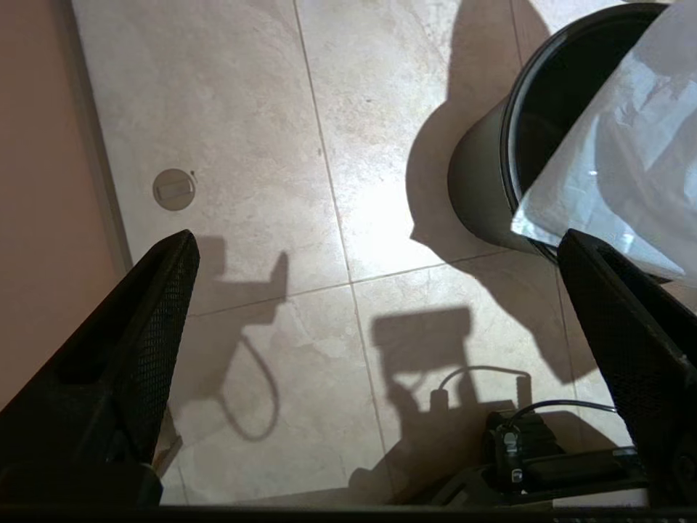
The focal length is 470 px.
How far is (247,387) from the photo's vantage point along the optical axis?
696 millimetres

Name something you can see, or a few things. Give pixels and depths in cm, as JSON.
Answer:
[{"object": "bin", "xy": [488, 189], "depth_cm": 53.3}]

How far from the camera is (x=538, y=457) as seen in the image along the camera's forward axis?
1.732ft

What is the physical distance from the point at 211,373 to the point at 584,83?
622mm

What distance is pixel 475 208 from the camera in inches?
24.21

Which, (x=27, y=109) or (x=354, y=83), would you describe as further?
(x=354, y=83)

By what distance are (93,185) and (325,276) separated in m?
0.33

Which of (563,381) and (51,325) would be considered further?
(563,381)

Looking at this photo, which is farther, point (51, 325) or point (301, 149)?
point (301, 149)

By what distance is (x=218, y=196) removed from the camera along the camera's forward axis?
675mm

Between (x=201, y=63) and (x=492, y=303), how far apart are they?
542 mm

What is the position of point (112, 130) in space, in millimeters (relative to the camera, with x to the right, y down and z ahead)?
(-332, -183, 653)

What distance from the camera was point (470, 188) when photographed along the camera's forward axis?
610 millimetres

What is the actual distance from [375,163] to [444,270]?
0.19 meters

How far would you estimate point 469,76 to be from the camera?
2.323 ft

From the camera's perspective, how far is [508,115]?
0.43 m

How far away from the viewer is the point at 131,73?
648 mm

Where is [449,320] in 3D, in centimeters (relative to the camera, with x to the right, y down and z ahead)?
(14.8, 8.8, 71.7)
